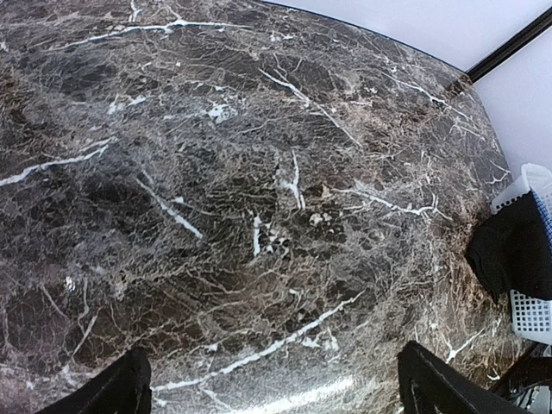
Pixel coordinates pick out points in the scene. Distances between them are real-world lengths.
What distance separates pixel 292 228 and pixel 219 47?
0.251 meters

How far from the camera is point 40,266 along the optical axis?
206mm

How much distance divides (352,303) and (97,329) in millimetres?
255

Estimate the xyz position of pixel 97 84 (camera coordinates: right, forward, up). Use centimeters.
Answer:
(-19.1, 27.4, 13.9)

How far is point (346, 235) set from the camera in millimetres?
325

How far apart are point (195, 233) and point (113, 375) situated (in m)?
0.202

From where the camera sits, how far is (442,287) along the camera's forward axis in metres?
0.358

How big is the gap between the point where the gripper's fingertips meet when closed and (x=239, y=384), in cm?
18.2

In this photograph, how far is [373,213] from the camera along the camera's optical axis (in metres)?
0.348

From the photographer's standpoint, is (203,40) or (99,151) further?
(203,40)

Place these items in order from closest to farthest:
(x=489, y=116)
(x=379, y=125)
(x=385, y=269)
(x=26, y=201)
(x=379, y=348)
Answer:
(x=26, y=201) → (x=379, y=348) → (x=385, y=269) → (x=379, y=125) → (x=489, y=116)

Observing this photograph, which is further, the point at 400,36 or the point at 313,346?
the point at 400,36

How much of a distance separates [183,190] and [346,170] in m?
0.195

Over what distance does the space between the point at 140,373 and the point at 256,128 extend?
284 millimetres

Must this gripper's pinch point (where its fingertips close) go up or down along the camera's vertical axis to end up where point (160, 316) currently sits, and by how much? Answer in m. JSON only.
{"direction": "down", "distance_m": 0.040}

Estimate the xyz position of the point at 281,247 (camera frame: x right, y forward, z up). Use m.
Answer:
(0.013, 0.293, -0.040)

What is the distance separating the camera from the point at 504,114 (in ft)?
1.997

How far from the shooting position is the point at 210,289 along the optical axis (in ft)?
0.842

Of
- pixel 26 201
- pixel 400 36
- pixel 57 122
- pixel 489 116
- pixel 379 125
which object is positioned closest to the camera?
pixel 26 201

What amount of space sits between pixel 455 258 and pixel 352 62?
0.352 meters

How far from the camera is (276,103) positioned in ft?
1.140

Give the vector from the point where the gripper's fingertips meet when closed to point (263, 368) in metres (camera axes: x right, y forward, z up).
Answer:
(-0.007, 0.157, -0.096)

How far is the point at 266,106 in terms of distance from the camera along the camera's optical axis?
0.341m

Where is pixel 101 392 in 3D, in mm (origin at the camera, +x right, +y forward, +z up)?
(-45, 61, -50)

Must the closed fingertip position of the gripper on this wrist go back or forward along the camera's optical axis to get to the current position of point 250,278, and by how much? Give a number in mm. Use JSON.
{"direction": "forward", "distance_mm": 180}

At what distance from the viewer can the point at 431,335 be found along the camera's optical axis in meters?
0.328
